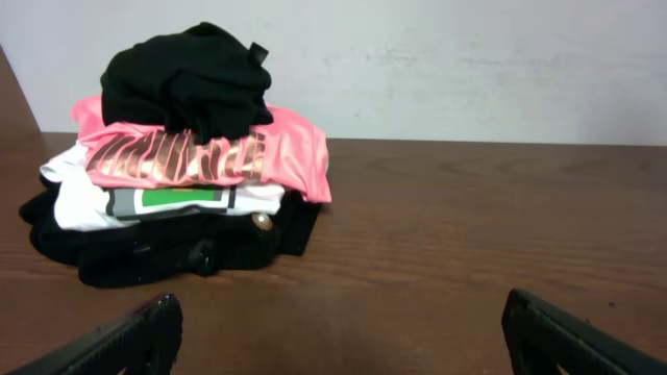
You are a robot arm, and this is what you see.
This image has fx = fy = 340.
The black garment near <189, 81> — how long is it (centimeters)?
Around 16.1 centimetres, longest side.
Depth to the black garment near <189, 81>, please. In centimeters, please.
29.5 centimetres.
